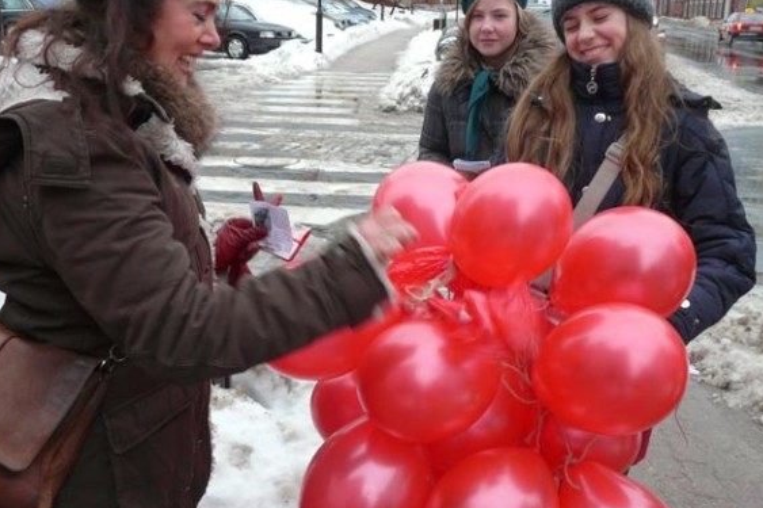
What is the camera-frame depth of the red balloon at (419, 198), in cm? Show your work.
Edges: (441, 164), (413, 245)
True size across the view ≈ 20.1 cm
Size in pixels = √((441 − 413)² + (245 − 164)²) = 86 px
Focal length ≈ 820 px
Depth = focal length × true size / size in pixels = 820 × 20.1 / 86 = 191.7 cm
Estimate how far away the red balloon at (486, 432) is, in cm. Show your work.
Edges: (525, 381), (436, 475)
True size across the view ≈ 27.4 cm
Size in pixels = √((525 − 436)² + (475 − 381)²) = 129 px
Depth = focal length × true size / size in pixels = 820 × 27.4 / 129 = 174.2 cm
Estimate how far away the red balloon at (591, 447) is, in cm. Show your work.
Edges: (538, 435), (640, 455)
True size across the view ≈ 22.3 cm
Size in pixels = √((640 − 538)² + (455 − 435)²) = 104 px
Depth = focal length × true size / size in pixels = 820 × 22.3 / 104 = 175.8 cm
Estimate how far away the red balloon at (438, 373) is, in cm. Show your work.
Edges: (357, 372), (501, 372)
True size across the view ≈ 27.8 cm
Size in pixels = 501 − 357 = 144 px
Depth = focal length × true size / size in pixels = 820 × 27.8 / 144 = 158.3 cm
